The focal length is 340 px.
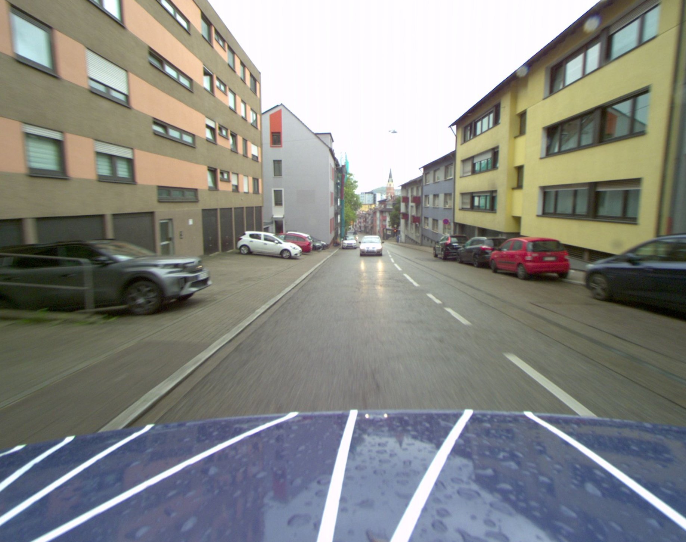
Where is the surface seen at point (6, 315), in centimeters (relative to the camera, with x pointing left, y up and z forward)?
(620, -79, 662)

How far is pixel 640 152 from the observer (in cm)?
991

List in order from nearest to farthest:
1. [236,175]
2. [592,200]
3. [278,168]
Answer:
[592,200]
[236,175]
[278,168]

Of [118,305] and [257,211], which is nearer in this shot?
[118,305]

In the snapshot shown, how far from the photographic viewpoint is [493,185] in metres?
21.5

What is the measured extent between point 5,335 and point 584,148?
17.1 m

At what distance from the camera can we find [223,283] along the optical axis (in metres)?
12.2

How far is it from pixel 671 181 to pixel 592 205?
3546 millimetres

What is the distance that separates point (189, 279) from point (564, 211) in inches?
595

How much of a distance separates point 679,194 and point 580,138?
5.45 meters

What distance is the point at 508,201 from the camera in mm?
19402

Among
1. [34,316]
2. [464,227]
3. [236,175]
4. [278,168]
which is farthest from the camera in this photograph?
[278,168]

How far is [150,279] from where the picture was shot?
656cm

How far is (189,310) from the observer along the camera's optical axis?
770 centimetres

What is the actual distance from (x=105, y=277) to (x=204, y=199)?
1242cm

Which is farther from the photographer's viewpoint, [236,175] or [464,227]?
[464,227]

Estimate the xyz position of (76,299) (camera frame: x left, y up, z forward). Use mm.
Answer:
(4410, -453, 5879)

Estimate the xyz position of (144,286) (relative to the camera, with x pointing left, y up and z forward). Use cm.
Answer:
(371, -26, 656)

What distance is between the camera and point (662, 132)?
358 inches

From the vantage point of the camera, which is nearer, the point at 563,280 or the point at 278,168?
the point at 563,280

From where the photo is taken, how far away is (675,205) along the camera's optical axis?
350 inches

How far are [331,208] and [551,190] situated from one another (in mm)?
24212

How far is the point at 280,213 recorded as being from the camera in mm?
37124
